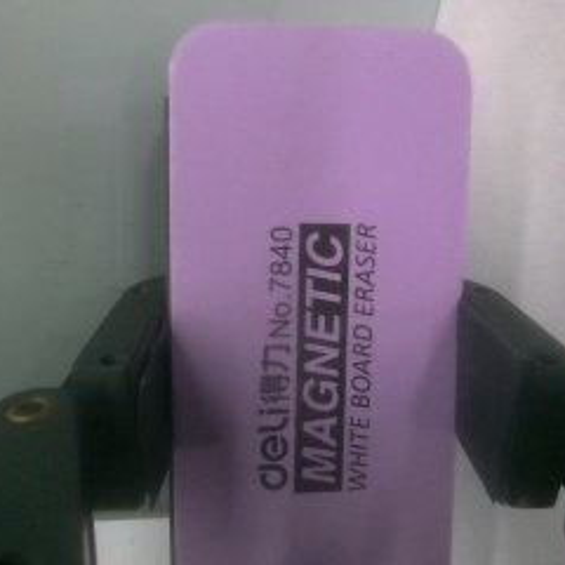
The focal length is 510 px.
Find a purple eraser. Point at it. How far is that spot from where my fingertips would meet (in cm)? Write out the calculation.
Where the fingertips would meet: pixel (300, 316), depth: about 11.4 cm
Purple eraser: pixel (321, 111), depth: about 7.9 cm
Forward = object depth - fingertip depth = 7.9 - 11.4 = -3.5 cm
Right of the fingertips: about 0.0 cm
Down from the fingertips: about -3.4 cm
Total distance = sqrt(forward^2 + right^2 + down^2) = sqrt((-3.5)^2 + 0.0^2 + (-3.4)^2) = 4.9 cm
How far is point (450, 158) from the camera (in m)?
0.081
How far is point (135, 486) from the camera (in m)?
0.073
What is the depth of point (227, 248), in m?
0.082
